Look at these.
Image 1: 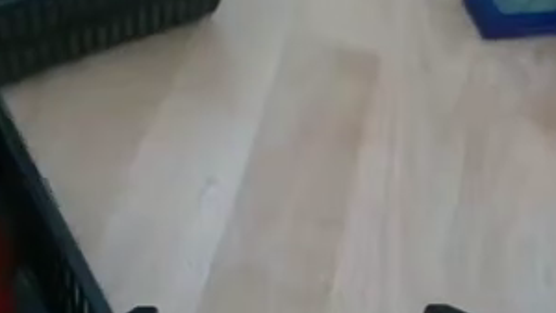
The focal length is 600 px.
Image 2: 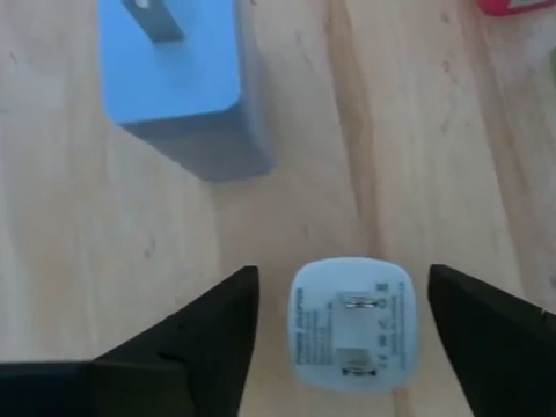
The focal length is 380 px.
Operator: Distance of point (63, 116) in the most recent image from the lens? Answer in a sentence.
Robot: Measured from the camera, point (63, 116) in the most recent image is 0.137 metres away.
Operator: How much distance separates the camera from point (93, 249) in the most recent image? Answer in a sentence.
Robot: The camera is separated from point (93, 249) in the most recent image by 0.129 metres.
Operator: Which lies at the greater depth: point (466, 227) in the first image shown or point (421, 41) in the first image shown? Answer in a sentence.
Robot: Between point (466, 227) in the first image shown and point (421, 41) in the first image shown, the one lying at greater depth is point (421, 41) in the first image shown.
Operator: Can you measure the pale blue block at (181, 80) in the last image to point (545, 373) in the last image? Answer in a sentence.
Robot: Measured point to point, the pale blue block at (181, 80) in the last image and point (545, 373) in the last image are 0.082 metres apart.
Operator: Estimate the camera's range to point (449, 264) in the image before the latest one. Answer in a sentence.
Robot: As far as I can tell, point (449, 264) in the image before the latest one is 0.246 metres from the camera.
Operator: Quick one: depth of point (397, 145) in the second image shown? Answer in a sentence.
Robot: Point (397, 145) in the second image shown appears at a camera distance of 0.122 metres.
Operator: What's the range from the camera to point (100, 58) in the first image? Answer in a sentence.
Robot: Along the camera's viewing axis, point (100, 58) in the first image is 0.293 metres out.
